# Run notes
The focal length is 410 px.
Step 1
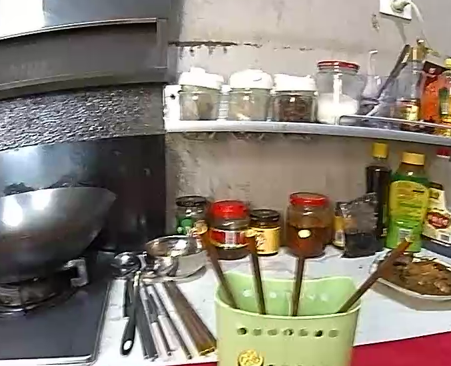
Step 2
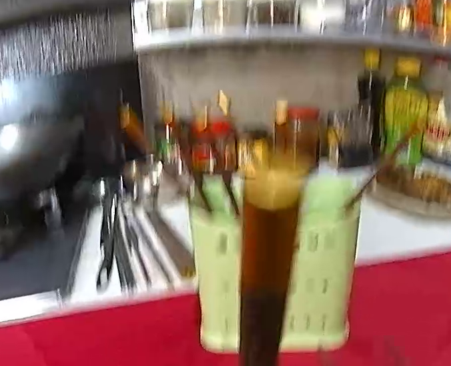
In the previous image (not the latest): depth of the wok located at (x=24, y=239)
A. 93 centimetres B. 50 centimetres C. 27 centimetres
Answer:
B
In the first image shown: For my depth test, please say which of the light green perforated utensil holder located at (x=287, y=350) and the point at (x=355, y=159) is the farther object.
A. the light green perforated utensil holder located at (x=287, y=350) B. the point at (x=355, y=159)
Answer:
B
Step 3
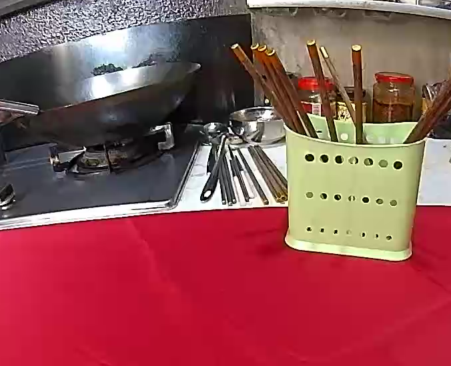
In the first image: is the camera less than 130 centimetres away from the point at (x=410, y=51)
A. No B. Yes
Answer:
B
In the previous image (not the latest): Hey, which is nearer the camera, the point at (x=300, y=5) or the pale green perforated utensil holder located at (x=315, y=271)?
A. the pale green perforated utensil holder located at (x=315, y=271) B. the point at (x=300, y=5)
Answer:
A
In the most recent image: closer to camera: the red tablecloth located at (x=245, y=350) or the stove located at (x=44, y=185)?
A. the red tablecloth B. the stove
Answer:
A
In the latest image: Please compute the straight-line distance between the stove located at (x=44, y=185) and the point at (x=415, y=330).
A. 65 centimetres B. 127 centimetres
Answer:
A
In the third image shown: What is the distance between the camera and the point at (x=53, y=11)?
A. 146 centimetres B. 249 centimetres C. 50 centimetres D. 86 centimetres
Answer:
D
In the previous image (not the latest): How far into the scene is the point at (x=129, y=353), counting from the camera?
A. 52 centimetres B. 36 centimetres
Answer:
B
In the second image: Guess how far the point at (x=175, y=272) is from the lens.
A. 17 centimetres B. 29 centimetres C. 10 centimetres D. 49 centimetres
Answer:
D
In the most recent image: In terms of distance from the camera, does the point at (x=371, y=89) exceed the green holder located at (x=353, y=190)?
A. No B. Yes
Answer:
B
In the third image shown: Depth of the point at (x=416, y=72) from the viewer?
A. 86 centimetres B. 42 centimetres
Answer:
A
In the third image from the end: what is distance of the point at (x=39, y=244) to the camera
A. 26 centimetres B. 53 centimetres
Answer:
B
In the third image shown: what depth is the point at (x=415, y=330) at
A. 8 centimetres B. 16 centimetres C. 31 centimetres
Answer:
C
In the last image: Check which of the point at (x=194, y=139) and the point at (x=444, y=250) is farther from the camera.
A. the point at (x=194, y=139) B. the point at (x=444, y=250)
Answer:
A
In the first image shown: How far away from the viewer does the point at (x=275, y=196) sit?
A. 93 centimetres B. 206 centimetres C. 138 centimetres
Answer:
A
